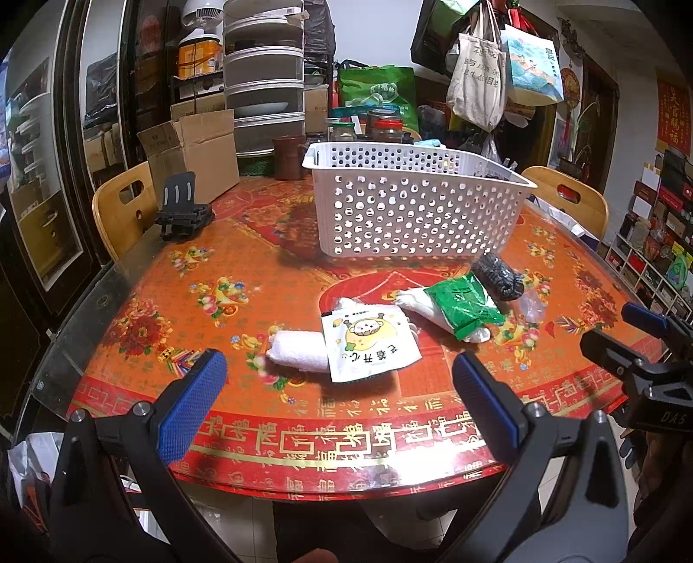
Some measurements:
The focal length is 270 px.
- How far do you reckon the dark rolled cloth seen at (498,275) is from the table seen at (243,277)? Answer in a sentence.
- The vector from the dark rolled cloth seen at (498,275) to the table seen at (243,277) has a length of 29.5 cm.
- Where along the depth axis is the green-wrapped roll seen at (459,305), counting from the camera? Answer in a sentence.
- The depth of the green-wrapped roll seen at (459,305) is 22.6 cm.
- How far does the table seen at (243,277) lie from the point of view of this shot? Answer in a sentence.
- Looking through the camera, the table seen at (243,277) is about 31.1 cm away.
- Where along the depth axis is the white perforated basket seen at (416,212), counting from the camera? Answer in a sentence.
- The distance between the lens and the white perforated basket seen at (416,212) is 28.3 cm.
- Calculate the distance from point (193,357) to the white perforated basket seen at (416,212). Answer in a sentence.
- The white perforated basket seen at (416,212) lies at a distance from point (193,357) of about 27.4 cm.
- What's the as-the-crow-flies distance from the green-wrapped roll seen at (459,305) to point (137,258)? Answer in a sentence.
- The straight-line distance between the green-wrapped roll seen at (459,305) and point (137,258) is 46.2 cm.
- Which lies at a shorter distance from the camera: point (309,495) or the dark rolled cloth seen at (498,275)? Answer in a sentence.
- Weighing point (309,495) against the dark rolled cloth seen at (498,275) for camera distance, the nearer is point (309,495).
- Checking: how far is point (309,495) from point (257,199)? Answer in a sentence.
- Point (309,495) and point (257,199) sit about 52.1 cm from each other.
